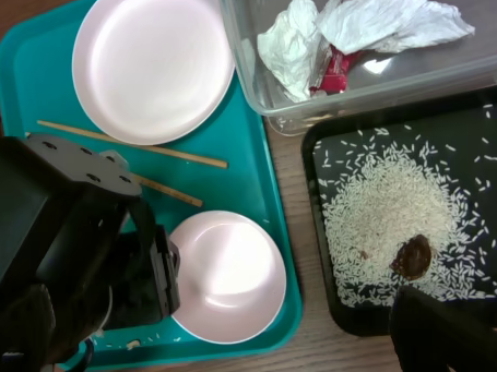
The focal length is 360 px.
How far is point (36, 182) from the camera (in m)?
0.13
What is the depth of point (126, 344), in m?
0.39
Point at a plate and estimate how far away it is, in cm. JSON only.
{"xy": [231, 278], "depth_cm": 36.1}
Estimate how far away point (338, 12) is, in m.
0.30
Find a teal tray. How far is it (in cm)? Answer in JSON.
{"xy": [238, 190], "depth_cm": 36.5}
